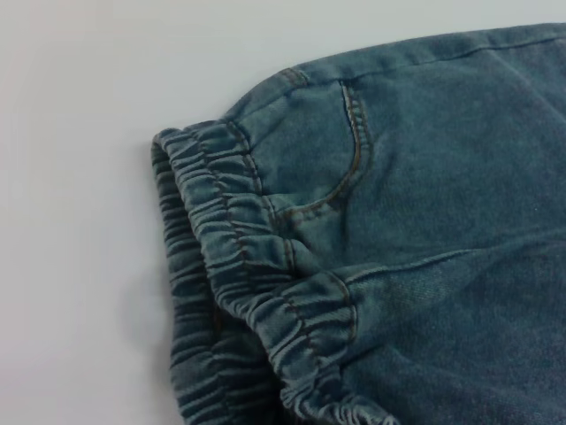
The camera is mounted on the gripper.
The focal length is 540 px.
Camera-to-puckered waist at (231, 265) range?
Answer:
24.8 cm
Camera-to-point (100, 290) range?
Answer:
25.3 cm
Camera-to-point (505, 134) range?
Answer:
33.4 cm
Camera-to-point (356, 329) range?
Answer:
24.8 cm
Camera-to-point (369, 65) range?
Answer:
34.4 cm
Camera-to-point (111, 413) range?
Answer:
22.9 cm
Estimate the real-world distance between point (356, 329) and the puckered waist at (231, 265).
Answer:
6.5 cm
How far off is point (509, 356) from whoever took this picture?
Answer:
26.3 cm
